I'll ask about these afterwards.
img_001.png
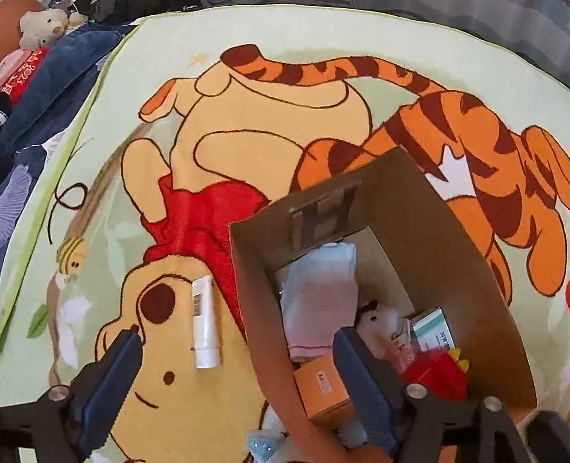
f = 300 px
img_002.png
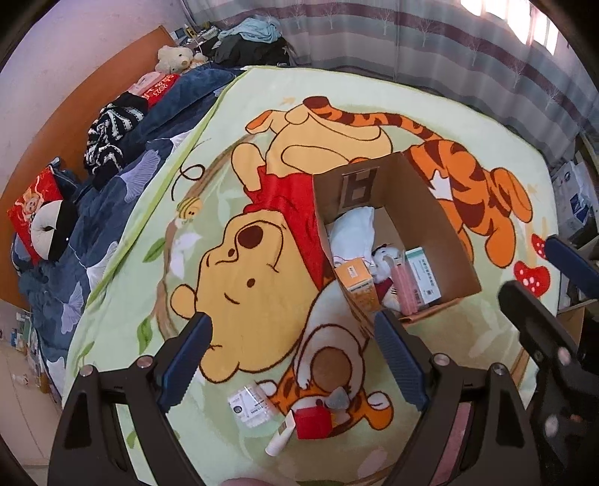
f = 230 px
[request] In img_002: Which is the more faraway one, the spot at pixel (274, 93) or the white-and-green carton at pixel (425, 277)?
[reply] The spot at pixel (274, 93)
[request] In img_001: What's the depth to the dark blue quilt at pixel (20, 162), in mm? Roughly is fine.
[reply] 511mm
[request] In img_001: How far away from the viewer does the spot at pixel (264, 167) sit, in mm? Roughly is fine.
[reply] 403mm
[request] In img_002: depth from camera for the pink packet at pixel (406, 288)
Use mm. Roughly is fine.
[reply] 331mm
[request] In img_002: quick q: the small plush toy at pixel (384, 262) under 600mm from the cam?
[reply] Yes
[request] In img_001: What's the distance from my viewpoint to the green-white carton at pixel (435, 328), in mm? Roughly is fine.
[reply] 245mm
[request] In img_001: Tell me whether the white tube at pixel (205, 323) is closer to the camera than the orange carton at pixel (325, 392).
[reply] No
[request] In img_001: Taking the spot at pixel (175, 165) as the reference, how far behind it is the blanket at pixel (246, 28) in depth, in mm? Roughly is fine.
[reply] 135mm
